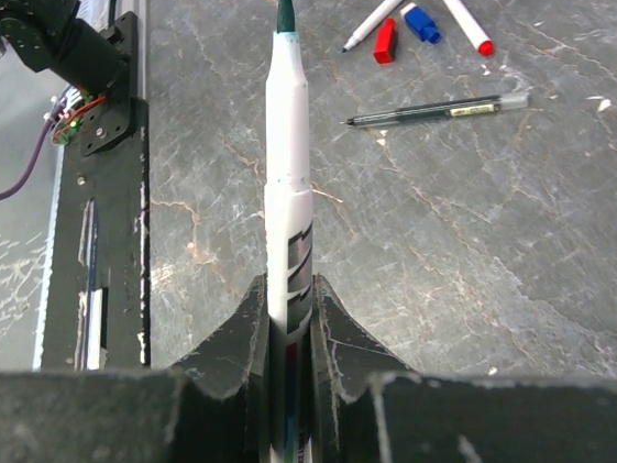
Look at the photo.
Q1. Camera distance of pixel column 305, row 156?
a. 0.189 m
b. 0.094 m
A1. b. 0.094 m

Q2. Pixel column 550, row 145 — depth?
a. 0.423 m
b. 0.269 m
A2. b. 0.269 m

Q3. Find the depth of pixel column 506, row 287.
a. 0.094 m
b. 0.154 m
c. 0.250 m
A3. c. 0.250 m

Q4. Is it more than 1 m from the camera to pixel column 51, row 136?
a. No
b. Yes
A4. a. No

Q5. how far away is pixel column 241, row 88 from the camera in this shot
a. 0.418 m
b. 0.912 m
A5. a. 0.418 m

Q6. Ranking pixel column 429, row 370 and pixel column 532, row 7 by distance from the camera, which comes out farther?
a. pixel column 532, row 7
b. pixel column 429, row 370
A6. a. pixel column 532, row 7

